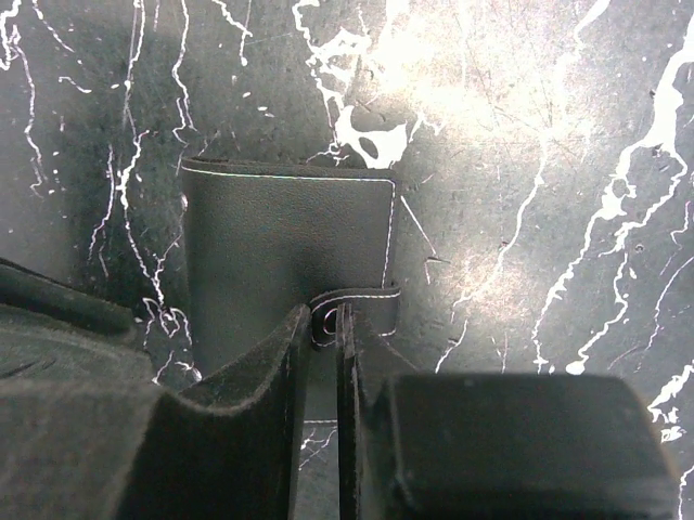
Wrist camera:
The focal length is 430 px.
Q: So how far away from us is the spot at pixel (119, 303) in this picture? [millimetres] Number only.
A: 192
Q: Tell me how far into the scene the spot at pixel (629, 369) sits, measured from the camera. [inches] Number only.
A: 7.0
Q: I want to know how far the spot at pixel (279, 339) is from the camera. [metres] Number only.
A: 0.106
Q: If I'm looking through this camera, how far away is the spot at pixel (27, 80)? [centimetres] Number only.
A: 16.7
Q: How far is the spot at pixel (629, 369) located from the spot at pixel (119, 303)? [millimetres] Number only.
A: 224
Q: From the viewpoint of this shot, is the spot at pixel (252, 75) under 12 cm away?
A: No.
